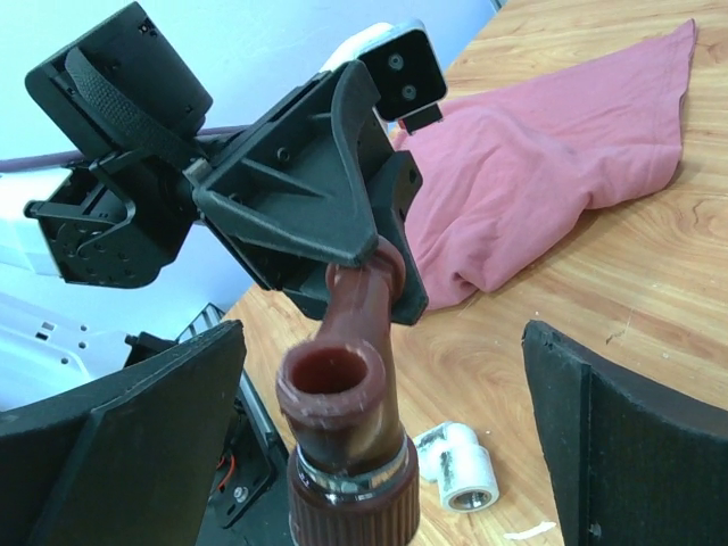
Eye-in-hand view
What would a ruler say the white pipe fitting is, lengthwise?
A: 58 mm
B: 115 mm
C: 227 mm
A: 58 mm

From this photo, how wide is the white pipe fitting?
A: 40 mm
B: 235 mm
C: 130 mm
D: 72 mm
A: 40 mm

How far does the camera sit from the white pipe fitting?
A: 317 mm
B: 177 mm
A: 317 mm

